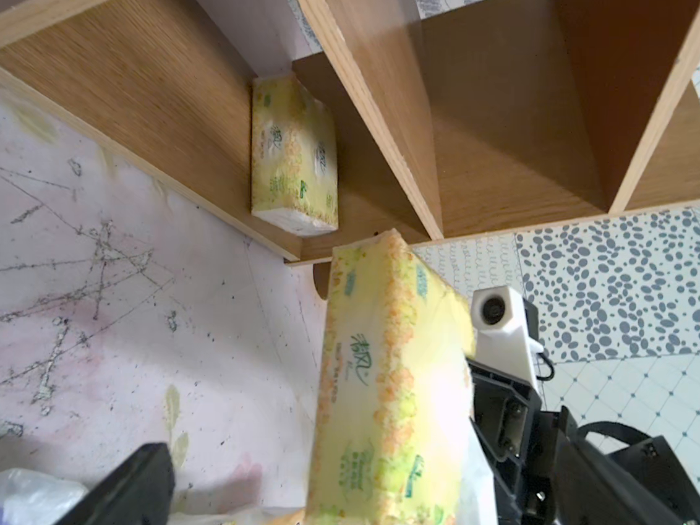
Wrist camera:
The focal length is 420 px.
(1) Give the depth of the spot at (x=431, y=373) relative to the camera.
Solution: about 18.8 cm
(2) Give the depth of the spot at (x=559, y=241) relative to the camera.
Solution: about 88.3 cm
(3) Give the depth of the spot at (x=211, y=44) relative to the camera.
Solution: about 33.9 cm
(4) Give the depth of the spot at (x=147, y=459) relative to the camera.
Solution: about 9.2 cm
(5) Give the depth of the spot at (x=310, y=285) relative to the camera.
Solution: about 50.9 cm
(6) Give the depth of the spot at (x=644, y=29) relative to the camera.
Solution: about 21.3 cm
